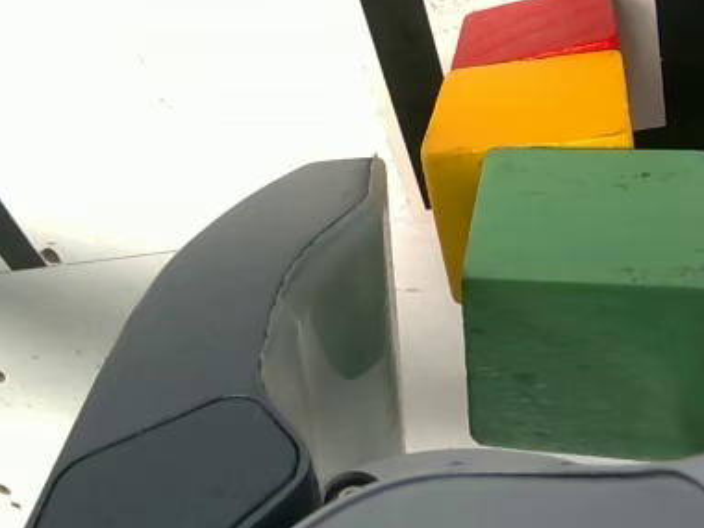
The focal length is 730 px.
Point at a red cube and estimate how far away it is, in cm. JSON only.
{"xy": [543, 23], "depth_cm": 18.3}
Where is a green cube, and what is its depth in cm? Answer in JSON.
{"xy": [604, 297], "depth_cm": 10.5}
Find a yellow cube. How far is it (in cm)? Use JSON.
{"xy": [523, 112], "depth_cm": 15.0}
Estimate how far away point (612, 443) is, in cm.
12.0
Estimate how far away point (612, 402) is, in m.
0.115
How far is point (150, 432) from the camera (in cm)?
7.2
